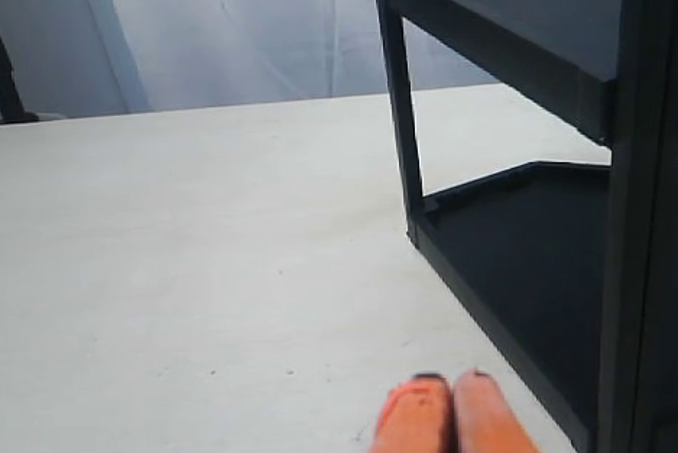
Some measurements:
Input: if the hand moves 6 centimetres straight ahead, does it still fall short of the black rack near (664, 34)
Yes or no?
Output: Yes.
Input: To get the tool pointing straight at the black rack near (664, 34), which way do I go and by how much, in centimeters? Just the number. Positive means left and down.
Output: (-6.1, -5.4)
